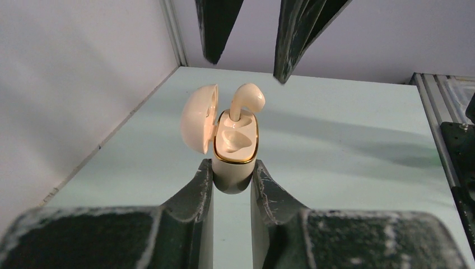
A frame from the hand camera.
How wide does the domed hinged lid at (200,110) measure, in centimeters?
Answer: 1.7 centimeters
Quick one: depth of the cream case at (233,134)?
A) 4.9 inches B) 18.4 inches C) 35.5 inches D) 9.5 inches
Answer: A
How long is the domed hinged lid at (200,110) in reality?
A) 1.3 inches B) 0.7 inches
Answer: A
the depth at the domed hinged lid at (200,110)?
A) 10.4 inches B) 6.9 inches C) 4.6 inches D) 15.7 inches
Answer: C
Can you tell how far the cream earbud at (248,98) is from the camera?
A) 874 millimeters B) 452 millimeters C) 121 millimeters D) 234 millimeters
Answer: C
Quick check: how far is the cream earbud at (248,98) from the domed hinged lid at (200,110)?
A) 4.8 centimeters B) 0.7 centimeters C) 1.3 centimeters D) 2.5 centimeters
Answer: D
